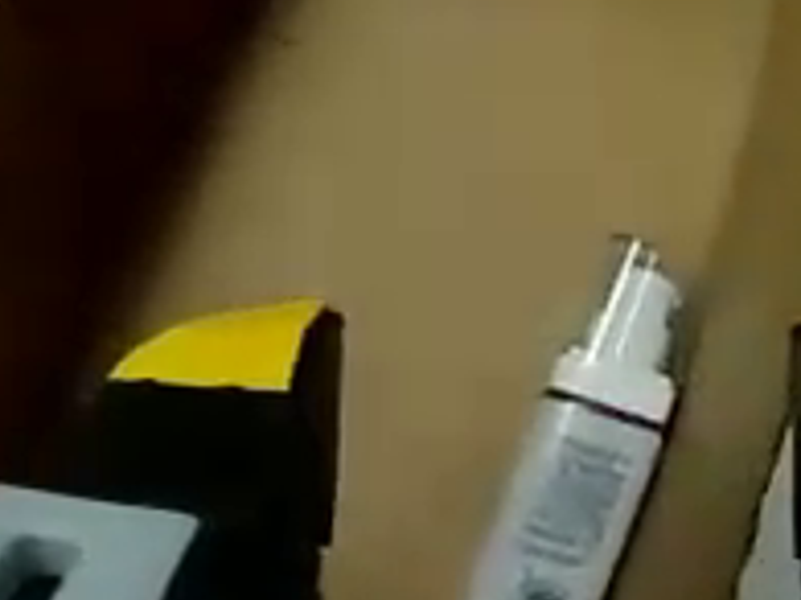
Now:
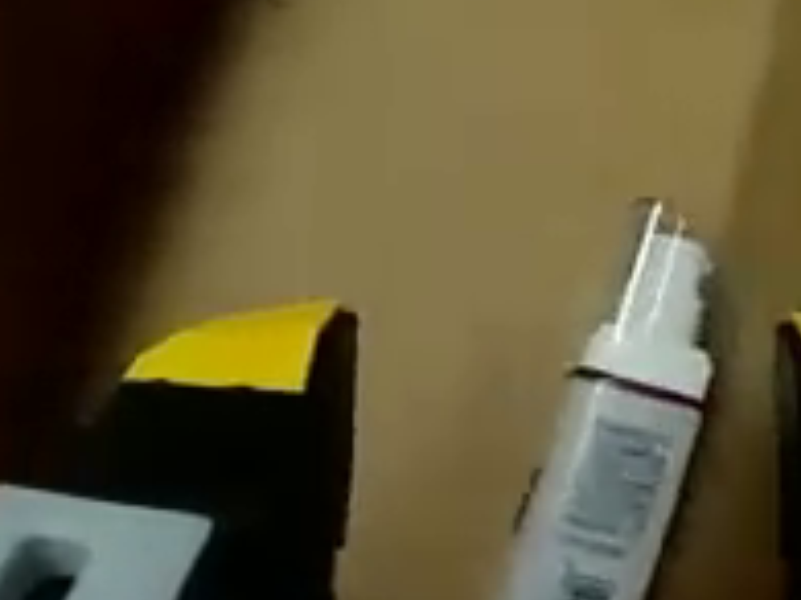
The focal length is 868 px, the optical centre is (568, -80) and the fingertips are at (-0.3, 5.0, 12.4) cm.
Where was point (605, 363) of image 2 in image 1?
[575, 385]
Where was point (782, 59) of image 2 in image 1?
[765, 107]
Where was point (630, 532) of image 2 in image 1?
[587, 543]
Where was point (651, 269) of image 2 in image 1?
[625, 300]
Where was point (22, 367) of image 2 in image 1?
[39, 367]
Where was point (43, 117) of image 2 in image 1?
[63, 141]
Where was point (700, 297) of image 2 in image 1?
[668, 328]
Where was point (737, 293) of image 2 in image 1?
[703, 326]
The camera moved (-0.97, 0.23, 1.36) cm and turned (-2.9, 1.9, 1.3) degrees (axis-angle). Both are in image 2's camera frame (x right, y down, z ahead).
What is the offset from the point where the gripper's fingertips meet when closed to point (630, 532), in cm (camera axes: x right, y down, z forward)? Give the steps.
Same point in image 1: (587, 543)
Lens distortion: too large to triangulate
Depth by eye ≈ 13.5 cm
Right of the camera ≈ 1.2 cm
Down from the camera ≈ 11.6 cm
From the fingertips = (right, down, depth) - fingertips = (1.2, 11.6, 13.5) - (-0.3, 5.0, 12.4) = (1.5, 6.6, 1.1) cm
If I closed now, would that point be between the fingertips? no
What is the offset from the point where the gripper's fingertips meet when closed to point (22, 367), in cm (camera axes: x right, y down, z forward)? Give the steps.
Same point in image 1: (39, 367)
Lens distortion: too large to triangulate
Depth by eye ≈ 14.6 cm
Right of the camera ≈ -12.2 cm
Down from the camera ≈ 10.0 cm
From the fingertips = (right, down, depth) - fingertips = (-12.2, 10.0, 14.6) - (-0.3, 5.0, 12.4) = (-11.9, 5.0, 2.2) cm
If I closed now, would that point be between the fingertips? no
